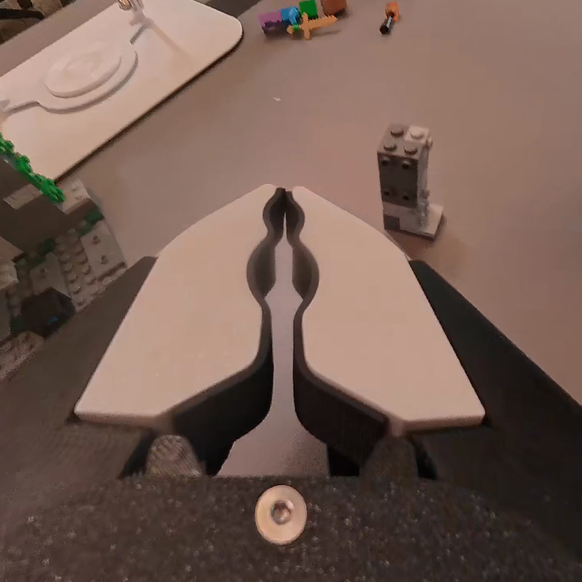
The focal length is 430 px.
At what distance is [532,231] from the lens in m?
0.188

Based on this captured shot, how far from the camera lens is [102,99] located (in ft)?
0.970

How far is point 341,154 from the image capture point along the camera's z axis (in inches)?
9.07

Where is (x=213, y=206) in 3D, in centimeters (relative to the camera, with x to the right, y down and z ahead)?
(-4.4, -5.1, 23.6)

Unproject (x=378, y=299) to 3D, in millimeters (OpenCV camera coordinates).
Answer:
(17, 1, 86)

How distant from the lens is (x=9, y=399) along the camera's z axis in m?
0.068

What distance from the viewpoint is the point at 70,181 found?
27.2cm

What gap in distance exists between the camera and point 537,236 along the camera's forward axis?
187 millimetres

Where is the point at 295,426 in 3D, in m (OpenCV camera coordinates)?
(0.002, 0.050, 0.179)

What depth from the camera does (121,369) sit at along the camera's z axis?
7.3 cm

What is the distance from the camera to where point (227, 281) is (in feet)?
0.292

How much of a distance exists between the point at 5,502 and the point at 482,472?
0.201 ft

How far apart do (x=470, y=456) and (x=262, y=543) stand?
0.031m

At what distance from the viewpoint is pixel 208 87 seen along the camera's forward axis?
283 mm
